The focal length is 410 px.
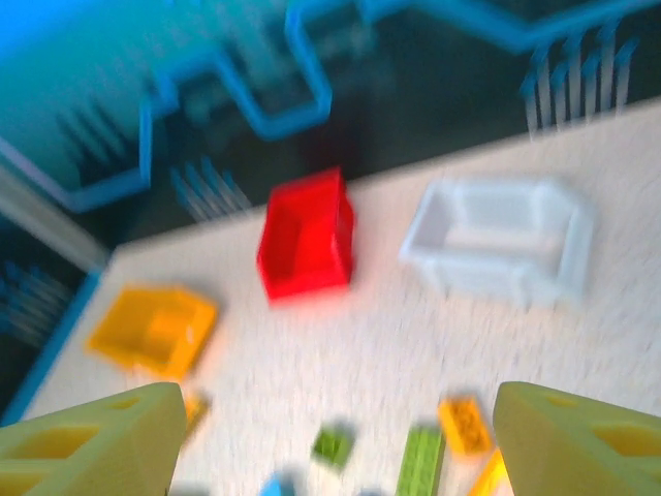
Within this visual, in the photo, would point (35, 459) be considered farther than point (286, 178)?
No

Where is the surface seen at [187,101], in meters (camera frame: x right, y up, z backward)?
(-0.226, 0.235, -0.627)

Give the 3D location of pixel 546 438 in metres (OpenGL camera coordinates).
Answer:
(0.039, -0.034, -0.072)

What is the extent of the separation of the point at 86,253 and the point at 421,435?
844 millimetres

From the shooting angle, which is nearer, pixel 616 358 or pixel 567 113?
pixel 616 358

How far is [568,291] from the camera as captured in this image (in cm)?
41.5

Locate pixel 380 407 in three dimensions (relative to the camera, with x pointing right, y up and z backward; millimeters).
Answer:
(52, -166, -431)

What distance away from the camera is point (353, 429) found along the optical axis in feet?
1.41

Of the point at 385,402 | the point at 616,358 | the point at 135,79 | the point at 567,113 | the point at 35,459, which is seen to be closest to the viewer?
the point at 35,459

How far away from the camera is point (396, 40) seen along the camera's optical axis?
52.6cm

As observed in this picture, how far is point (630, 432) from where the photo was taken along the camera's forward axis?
0.07m

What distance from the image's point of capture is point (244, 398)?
1.683 ft

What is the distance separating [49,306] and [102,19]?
59.0 cm

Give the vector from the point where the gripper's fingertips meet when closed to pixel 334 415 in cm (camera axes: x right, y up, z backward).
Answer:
(0.1, -14.7, -35.4)

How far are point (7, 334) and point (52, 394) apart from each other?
0.18 m

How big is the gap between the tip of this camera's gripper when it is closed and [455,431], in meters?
0.32

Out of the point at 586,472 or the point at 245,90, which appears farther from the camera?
the point at 245,90

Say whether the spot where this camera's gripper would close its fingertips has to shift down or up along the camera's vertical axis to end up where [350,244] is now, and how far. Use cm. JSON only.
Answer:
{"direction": "up", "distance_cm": 4.6}

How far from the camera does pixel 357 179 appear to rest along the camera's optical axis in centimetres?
69.9

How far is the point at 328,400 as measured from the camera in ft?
1.52

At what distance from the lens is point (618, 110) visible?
0.56 metres

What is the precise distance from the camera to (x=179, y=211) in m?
0.81

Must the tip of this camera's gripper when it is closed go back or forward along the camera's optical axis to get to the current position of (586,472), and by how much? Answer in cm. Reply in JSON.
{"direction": "back", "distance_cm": 3.1}

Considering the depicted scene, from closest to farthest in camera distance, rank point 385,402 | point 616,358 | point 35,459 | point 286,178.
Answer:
point 35,459 → point 616,358 → point 385,402 → point 286,178

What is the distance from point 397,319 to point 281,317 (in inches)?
6.78

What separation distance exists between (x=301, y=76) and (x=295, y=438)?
477mm

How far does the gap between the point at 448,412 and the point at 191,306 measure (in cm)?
40.6
